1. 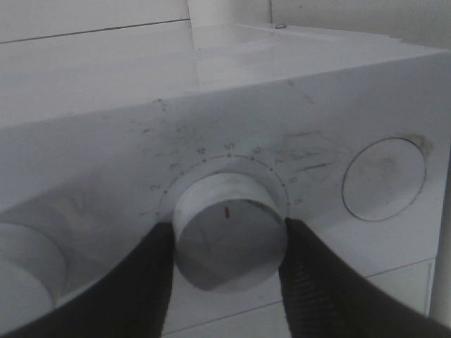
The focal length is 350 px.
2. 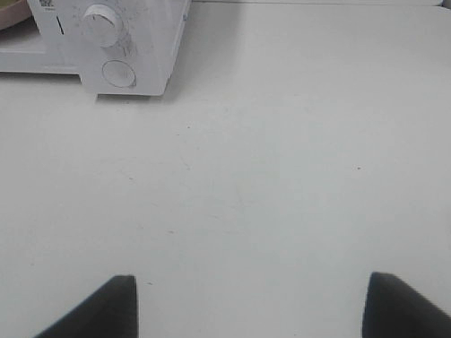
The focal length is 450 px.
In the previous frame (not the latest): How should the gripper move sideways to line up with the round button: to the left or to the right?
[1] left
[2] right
2
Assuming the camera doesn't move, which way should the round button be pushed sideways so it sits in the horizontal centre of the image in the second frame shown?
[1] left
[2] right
2
